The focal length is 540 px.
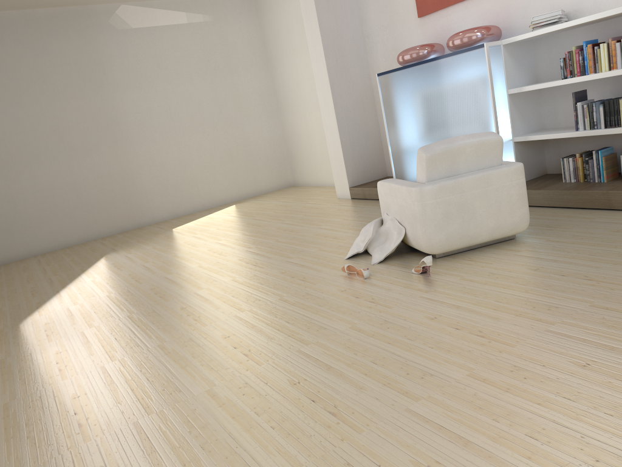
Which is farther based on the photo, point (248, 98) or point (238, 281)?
point (248, 98)

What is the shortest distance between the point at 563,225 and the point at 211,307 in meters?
2.82

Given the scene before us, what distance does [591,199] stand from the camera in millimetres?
4519

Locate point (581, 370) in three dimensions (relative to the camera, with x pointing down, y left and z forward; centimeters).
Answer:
(56, -111, 220)

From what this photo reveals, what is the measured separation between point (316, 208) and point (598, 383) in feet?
18.1

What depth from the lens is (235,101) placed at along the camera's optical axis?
9798 millimetres

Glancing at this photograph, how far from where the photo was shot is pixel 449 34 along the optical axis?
6209 mm

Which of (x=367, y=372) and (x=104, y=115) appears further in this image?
(x=104, y=115)

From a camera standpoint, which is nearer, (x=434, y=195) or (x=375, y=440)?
(x=375, y=440)

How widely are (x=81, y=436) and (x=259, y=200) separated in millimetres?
7023

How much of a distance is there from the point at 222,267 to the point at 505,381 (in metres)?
3.39

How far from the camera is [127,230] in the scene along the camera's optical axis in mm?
9006

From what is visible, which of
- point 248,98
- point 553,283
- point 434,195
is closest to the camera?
point 553,283

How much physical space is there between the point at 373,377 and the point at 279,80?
26.8 ft

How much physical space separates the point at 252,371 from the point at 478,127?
3.68 metres

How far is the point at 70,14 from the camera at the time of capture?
831 centimetres

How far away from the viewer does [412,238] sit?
413 centimetres

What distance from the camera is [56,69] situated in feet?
27.1

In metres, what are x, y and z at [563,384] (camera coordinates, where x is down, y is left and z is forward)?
(0.60, -1.00, 2.13)

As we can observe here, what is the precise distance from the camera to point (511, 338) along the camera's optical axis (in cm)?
260

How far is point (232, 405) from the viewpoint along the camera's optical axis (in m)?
2.50

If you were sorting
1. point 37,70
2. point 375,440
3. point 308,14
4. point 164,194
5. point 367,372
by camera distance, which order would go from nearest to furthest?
point 375,440
point 367,372
point 308,14
point 37,70
point 164,194

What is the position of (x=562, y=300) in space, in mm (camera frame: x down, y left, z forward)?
(361, -1353, 2901)
